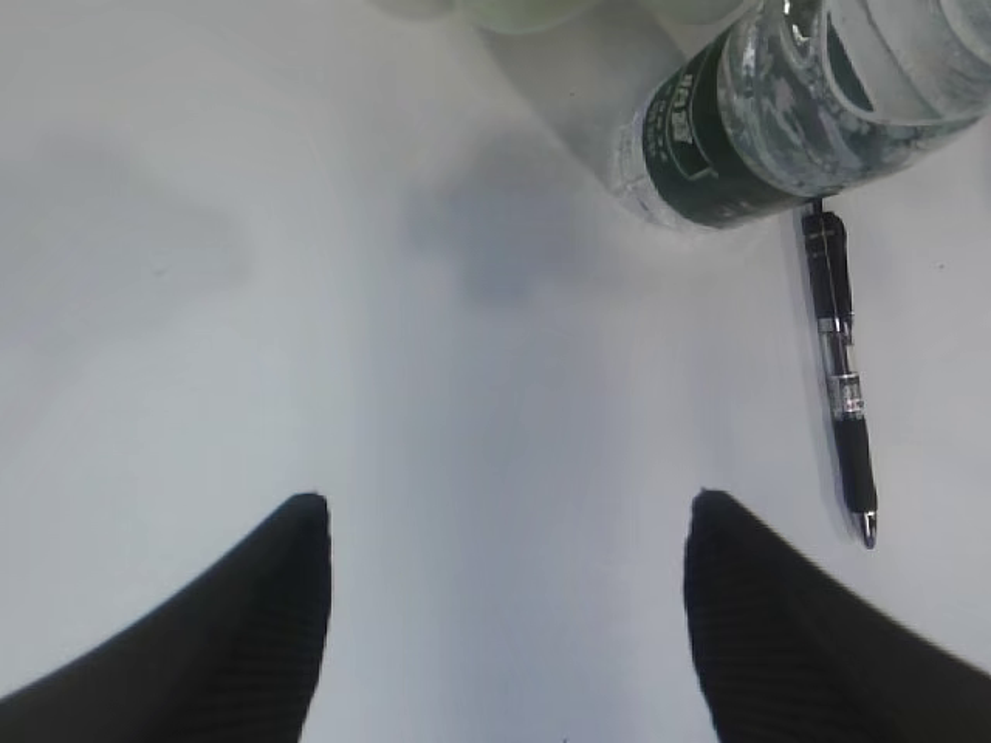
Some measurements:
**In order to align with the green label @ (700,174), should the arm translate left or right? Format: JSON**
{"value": "right"}

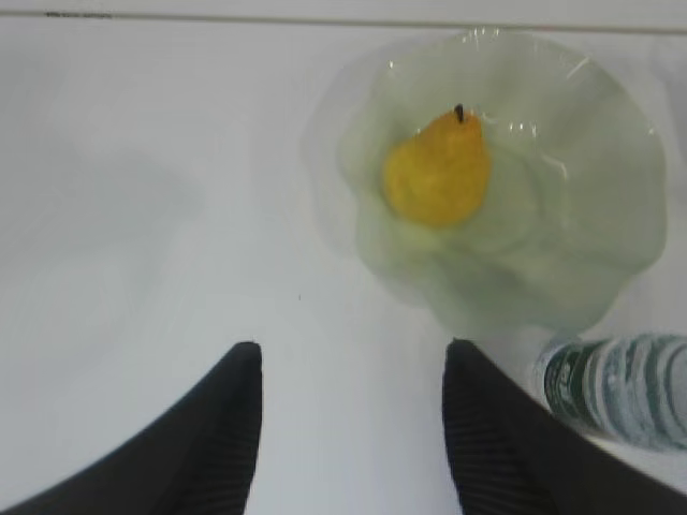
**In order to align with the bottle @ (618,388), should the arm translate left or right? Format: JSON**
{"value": "right"}

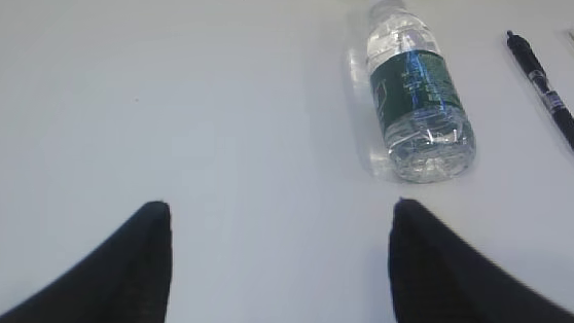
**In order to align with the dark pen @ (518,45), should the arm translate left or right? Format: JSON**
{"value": "right"}

